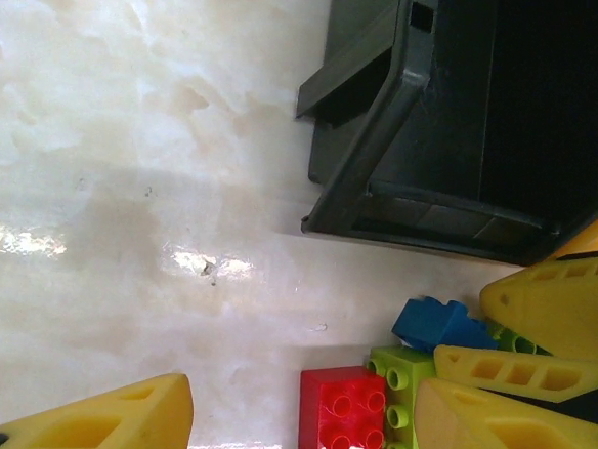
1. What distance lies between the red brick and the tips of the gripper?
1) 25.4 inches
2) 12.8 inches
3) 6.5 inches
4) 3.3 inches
4
